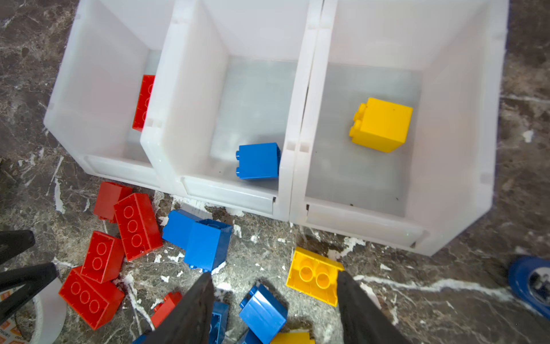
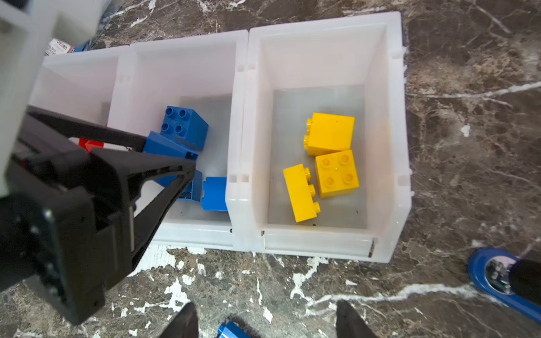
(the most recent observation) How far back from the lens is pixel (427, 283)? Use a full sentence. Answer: In camera coordinates, pixel (427, 283) has a depth of 20.8 centimeters.
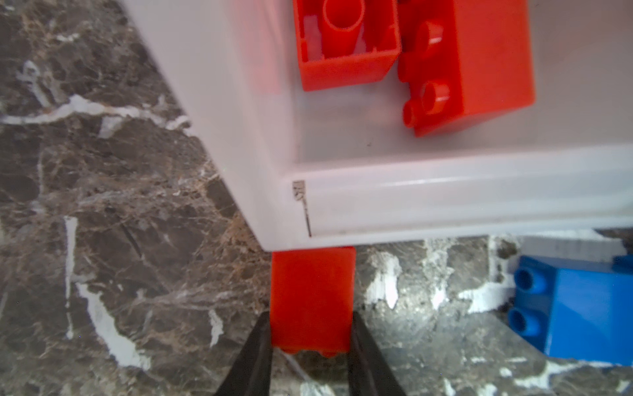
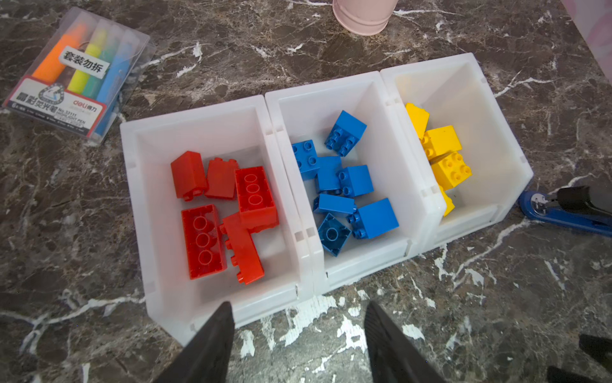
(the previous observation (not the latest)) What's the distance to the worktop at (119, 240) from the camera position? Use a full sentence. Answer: Along the camera's viewing axis, the worktop at (119, 240) is 10.4 centimeters out.
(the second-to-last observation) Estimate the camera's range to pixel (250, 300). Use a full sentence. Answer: In camera coordinates, pixel (250, 300) has a depth of 10.2 centimeters.
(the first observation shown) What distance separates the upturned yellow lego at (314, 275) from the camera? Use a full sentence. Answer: The upturned yellow lego at (314, 275) sits 18.1 centimeters from the camera.
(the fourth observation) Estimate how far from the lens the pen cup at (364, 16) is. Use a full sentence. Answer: Relative to the camera, the pen cup at (364, 16) sits at a depth of 30.5 centimeters.
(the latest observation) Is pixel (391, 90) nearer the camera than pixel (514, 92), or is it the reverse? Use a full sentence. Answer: Pixel (391, 90) and pixel (514, 92) differ in depth, and the closer of them is pixel (391, 90).
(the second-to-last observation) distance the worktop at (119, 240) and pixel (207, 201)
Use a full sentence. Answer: The straight-line distance between the worktop at (119, 240) and pixel (207, 201) is 4.6 centimeters.
